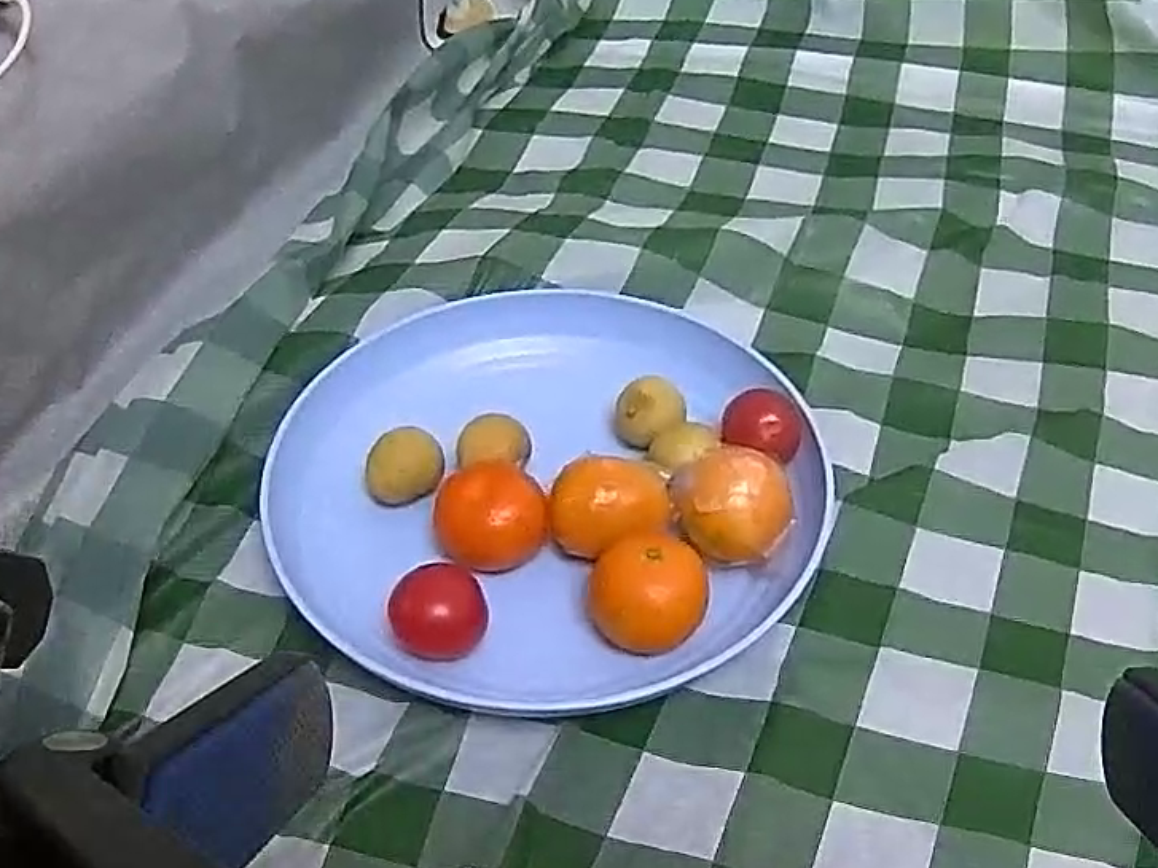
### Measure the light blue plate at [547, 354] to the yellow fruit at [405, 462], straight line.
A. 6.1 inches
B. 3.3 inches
B.

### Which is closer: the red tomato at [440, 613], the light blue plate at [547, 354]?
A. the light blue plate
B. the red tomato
B.

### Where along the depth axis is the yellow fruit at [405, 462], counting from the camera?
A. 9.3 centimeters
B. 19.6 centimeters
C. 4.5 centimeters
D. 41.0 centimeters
D.

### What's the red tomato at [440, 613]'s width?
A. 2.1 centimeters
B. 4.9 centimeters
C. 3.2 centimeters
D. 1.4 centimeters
C.

